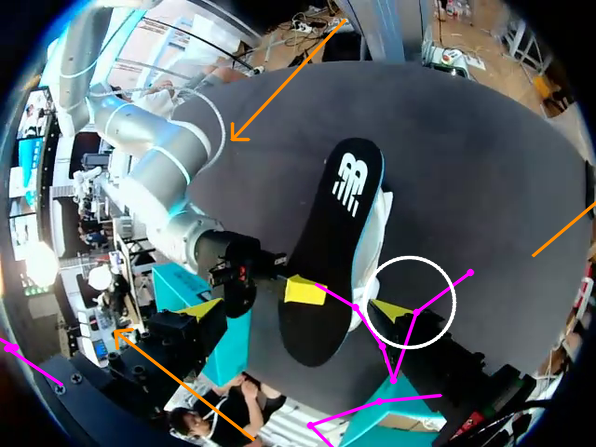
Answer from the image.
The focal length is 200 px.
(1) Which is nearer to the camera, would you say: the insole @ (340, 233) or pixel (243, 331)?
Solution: insole @ (340, 233)
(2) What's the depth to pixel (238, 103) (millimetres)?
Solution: 474
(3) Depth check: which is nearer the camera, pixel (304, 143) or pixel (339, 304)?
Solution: pixel (339, 304)
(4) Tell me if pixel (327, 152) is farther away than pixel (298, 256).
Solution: yes
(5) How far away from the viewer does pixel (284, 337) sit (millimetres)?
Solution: 219
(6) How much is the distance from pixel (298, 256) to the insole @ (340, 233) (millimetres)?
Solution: 53
